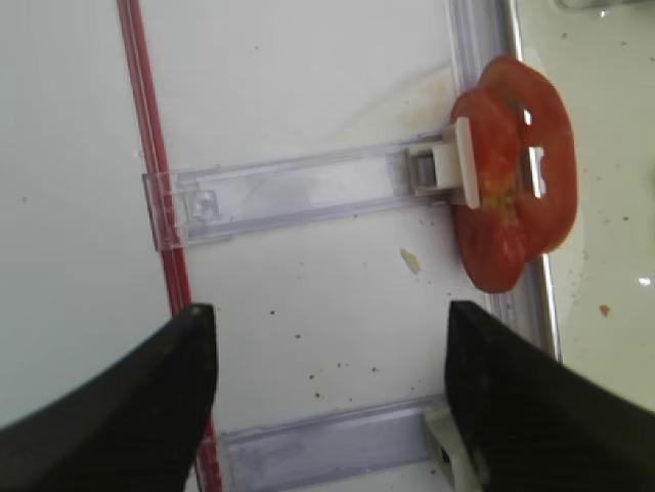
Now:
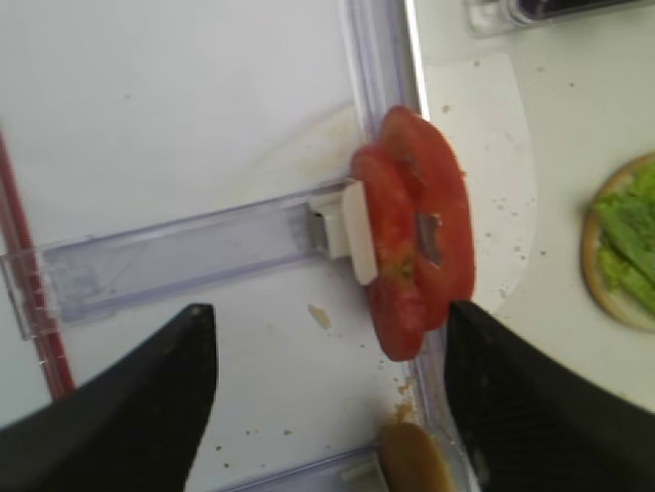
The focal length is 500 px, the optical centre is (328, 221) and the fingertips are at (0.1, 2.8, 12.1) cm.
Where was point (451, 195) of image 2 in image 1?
[556, 126]
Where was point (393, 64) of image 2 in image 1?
[489, 29]
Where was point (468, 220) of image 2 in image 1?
[572, 150]
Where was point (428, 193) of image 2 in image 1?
[533, 126]
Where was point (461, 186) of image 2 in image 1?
[565, 117]
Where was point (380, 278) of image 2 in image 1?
[480, 211]
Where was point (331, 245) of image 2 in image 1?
[437, 176]
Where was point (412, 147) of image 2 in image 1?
[517, 88]
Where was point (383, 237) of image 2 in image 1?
[488, 168]
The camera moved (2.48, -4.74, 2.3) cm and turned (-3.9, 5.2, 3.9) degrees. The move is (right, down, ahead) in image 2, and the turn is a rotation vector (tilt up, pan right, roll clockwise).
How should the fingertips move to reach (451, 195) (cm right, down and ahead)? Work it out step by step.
Same point in image 1: (556, 126)
Lens distortion: small
Without the rotation = (556, 126) rotated by (3.9, -5.2, -3.9) degrees = (499, 81)
Disparity in y = 81 − 195 = -114 px
Pixels from centre = 81 − 221 = -140 px
Depth = (focal length × move down − pixels from centre × move ahead) ÷ disparity = (500 × (-4.74) − (-140) × 2.3) ÷ (-114) = (-2370 − (-322)) ÷ (-114) = -2048 ÷ (-114) = 18.0 cm
Right of the camera = (x − centre x) × depth ÷ focal length = (451 − 328) × 18.0 ÷ 500 = 4.4 cm
Down from the camera = (y − centre y) × depth ÷ focal length = (195 − 221) × 18.0 ÷ 500 = -0.9 cm
From the fingertips = (right, down, depth) − fingertips = (4.4, -0.9, 18.0) − (0.1, 2.8, 12.1) = (4.3, -3.7, 5.9) cm
Between the fingers? no
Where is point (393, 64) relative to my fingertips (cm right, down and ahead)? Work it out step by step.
Same point in image 1: (489, 29)
Lens distortion: small
Without the rotation = (489, 29) rotated by (3.9, -5.2, -3.9) degrees = (430, -15)
Disparity in y = -15 − 64 = -79 px
Pixels from centre = -15 − 221 = -236 px
Depth = (focal length × move down − pixels from centre × move ahead) ÷ disparity = (500 × (-4.74) − (-236) × 2.3) ÷ (-79) = (-2370 − (-542.8)) ÷ (-79) = -1827.2 ÷ (-79) = 23.1 cm
Right of the camera = (x − centre x) × depth ÷ focal length = (393 − 328) × 23.1 ÷ 500 = 3.0 cm
Down from the camera = (y − centre y) × depth ÷ focal length = (64 − 221) × 23.1 ÷ 500 = -7.3 cm
From the fingertips = (right, down, depth) − fingertips = (3.0, -7.3, 23.1) − (0.1, 2.8, 12.1) = (2.9, -10.1, 11.0) cm
Between the fingers? no
